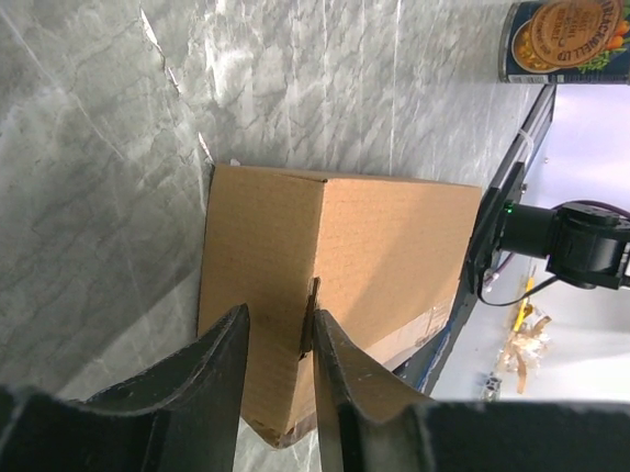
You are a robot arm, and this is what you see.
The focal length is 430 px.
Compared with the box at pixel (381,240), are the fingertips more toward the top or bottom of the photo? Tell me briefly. The fingertips are closer to the bottom edge than the box at pixel (381,240).
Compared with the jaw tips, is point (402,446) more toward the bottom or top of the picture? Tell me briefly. Point (402,446) is nearer the bottom of the picture than the jaw tips.
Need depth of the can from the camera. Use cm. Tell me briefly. 37.8cm or so.
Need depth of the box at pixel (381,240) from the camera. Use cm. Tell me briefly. 17.7cm or so.
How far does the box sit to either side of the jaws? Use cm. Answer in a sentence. It's 4.0cm to the right.
